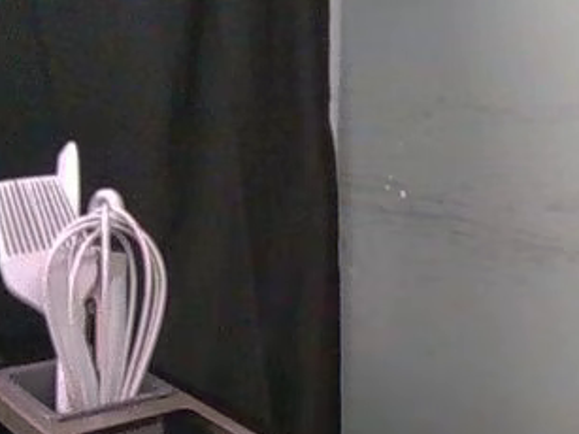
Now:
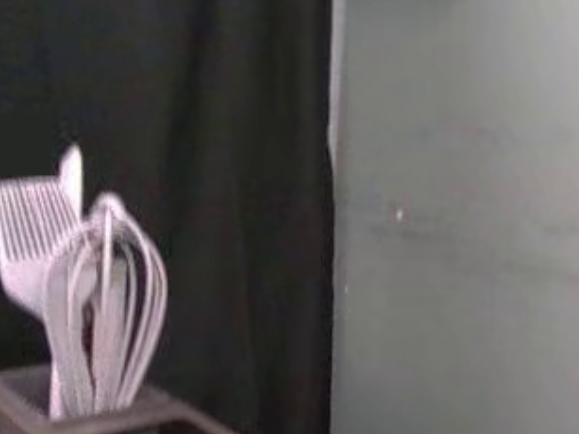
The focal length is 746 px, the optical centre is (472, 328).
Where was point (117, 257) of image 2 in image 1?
[116, 250]
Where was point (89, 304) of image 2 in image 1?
[90, 298]
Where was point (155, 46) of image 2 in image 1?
[152, 32]
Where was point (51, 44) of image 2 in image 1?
[48, 33]
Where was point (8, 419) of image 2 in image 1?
[16, 415]
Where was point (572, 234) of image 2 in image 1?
[575, 211]
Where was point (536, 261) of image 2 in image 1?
[540, 239]
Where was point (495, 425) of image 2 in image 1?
[503, 404]
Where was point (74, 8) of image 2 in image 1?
out of view
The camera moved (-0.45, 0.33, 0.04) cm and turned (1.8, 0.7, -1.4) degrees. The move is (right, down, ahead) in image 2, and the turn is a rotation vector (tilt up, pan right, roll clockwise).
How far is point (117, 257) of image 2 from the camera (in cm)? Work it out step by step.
In image 1: (116, 250)
Lens distortion: small
With the camera's turn undone = (116, 250) rotated by (-1.8, -0.7, 1.4) degrees = (108, 264)
Disparity in x = 108 - 117 = -9 px, too small to triangulate
Depth by eye ≈ 31.0 cm
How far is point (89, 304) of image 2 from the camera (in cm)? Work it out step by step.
In image 1: (90, 298)
Lens distortion: small
With the camera's turn undone = (90, 298) rotated by (-1.8, -0.7, 1.4) degrees = (79, 312)
Disparity in x = 79 - 89 = -10 px
Pixels from centre = 79 - 472 = -393 px
Depth = (focal length * move right - pixels from centre * move ahead) / disparity = (746 * (-0.45) - (-393) * 0.04) / (-10) = (-335.7 - (-15.72)) / (-10) = -319.98 / (-10) = 32.0 cm
